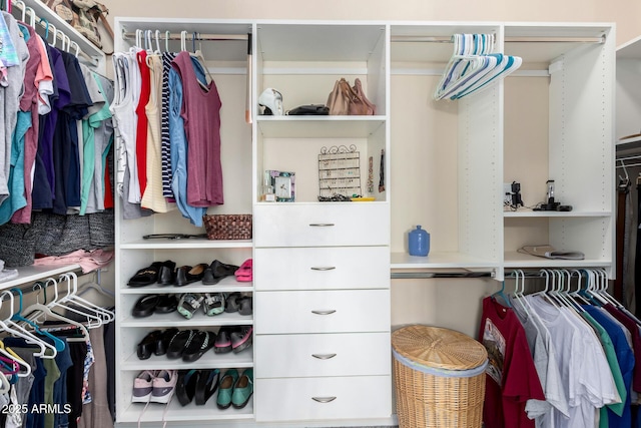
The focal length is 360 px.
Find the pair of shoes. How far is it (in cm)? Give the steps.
Position in the image: (190, 344)
Endpoints: (167, 351), (215, 337)
Size in the image = √((215 - 167)² + (351 - 337)²) = 50 px
Physical size ≈ 24.9 cm
Depth = focal length · physical size / size in the image = 360 · 24.9 / 50 = 179.3 cm
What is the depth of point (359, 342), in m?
1.71
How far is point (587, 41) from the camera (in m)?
1.81
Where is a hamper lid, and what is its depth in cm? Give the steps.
Position in the image: (439, 348)
Endpoints: (392, 338), (487, 357)
Size in the image = √((487 - 392)² + (357 - 338)²) = 97 px
Physical size ≈ 47.2 cm
Depth = focal length · physical size / size in the image = 360 · 47.2 / 97 = 175.2 cm
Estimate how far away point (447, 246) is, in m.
2.15
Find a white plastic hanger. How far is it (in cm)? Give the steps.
Position in the image: (49, 313)
Endpoints: (30, 305), (88, 332)
Size in the image = √((88 - 30)² + (332 - 305)²) = 64 px
Physical size ≈ 26.4 cm
Depth = focal length · physical size / size in the image = 360 · 26.4 / 64 = 148.5 cm
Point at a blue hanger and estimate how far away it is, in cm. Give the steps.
Position in the image: (35, 326)
Endpoints: (11, 291), (63, 350)
Size in the image = √((63 - 11)² + (350 - 291)²) = 79 px
Physical size ≈ 29.3 cm
Depth = focal length · physical size / size in the image = 360 · 29.3 / 79 = 133.5 cm
